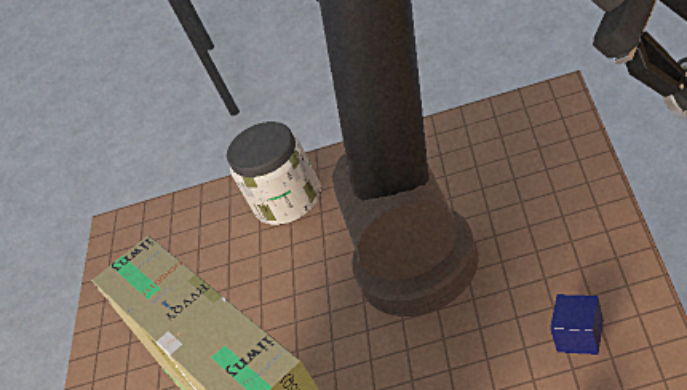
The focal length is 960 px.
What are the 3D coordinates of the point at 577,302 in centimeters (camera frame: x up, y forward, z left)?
(-10.2, 88.4, -22.0)

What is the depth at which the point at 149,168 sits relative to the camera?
2.756 meters

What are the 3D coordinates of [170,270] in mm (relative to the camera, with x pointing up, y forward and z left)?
(-56, 730, 126)

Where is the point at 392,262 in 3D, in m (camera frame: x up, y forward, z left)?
(-0.066, 0.938, -0.048)

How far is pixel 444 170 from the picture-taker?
3.691 ft

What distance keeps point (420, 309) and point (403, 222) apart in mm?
116

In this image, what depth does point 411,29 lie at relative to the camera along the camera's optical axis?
815 millimetres

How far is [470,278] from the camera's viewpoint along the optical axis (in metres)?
0.989

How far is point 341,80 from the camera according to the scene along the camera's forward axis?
833 millimetres

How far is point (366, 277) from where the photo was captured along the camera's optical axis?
1001 mm

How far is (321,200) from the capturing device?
1.158 meters

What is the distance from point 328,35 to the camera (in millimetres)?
812

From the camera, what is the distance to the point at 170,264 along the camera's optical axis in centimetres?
73.5
